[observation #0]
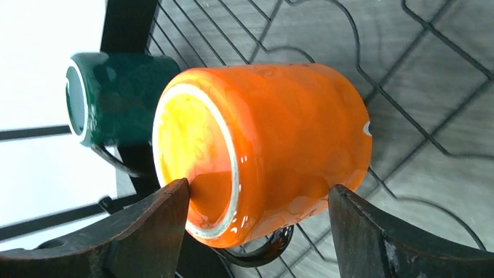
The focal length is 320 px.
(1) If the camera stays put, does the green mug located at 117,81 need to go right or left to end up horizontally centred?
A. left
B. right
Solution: B
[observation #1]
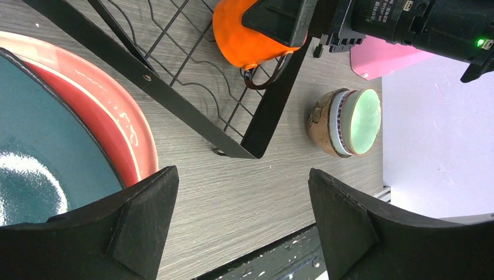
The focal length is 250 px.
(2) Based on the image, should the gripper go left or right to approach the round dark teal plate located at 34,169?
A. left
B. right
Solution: A
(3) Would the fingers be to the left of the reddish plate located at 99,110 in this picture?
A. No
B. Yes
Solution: A
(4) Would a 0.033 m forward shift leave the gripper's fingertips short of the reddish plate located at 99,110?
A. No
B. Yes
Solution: B
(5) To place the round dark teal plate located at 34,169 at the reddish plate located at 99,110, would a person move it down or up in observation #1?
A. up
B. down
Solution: A
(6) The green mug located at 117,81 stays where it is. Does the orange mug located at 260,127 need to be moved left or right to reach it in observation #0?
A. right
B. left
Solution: B
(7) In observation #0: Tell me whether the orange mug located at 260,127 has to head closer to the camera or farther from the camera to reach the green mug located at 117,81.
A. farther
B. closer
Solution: A
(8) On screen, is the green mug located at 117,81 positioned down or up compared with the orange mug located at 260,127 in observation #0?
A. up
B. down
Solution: A
